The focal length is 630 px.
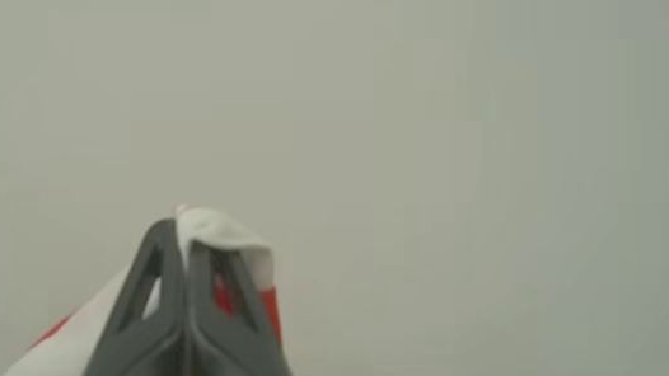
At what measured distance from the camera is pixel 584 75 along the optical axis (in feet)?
1.316

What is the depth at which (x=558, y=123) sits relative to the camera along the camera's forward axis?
40.9 centimetres

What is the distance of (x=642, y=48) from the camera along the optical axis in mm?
396

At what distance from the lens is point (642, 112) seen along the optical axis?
1.314ft

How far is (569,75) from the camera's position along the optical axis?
0.402 metres

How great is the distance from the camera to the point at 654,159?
1.320 ft
